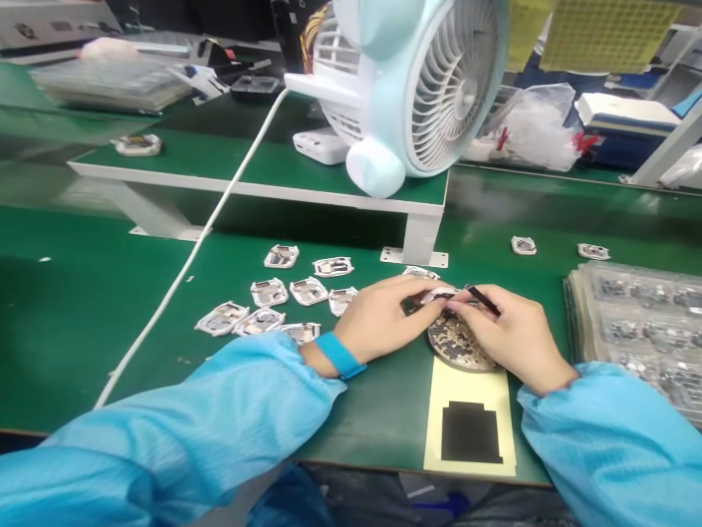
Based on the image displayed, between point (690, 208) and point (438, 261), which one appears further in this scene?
point (690, 208)

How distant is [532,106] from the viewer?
59.3 centimetres

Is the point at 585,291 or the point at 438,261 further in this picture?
the point at 438,261

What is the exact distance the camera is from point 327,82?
0.270m

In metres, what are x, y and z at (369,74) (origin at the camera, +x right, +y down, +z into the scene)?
(0.015, -0.183, 0.237)

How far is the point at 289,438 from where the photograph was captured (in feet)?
0.832

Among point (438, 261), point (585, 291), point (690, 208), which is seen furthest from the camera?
point (690, 208)

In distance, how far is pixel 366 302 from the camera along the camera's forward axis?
301 mm

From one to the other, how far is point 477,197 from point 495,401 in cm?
64.5

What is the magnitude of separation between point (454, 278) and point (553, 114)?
0.557 m

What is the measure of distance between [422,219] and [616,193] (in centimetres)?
64.8

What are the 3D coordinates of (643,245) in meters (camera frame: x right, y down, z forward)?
(0.839, -0.074, 0.723)

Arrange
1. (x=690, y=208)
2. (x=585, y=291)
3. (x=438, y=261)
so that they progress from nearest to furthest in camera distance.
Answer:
(x=585, y=291) < (x=438, y=261) < (x=690, y=208)

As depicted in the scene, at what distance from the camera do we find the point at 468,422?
0.277 metres

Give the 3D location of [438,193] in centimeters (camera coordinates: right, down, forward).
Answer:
(10.1, -10.8, 34.9)

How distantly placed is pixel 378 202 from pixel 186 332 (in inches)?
11.05

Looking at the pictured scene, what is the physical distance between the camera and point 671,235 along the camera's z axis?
2.260 feet

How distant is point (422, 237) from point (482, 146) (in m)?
0.477

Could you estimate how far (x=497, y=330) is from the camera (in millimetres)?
265

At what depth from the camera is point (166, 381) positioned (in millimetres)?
374

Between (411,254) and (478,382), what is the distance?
22.7cm

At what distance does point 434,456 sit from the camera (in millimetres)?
261
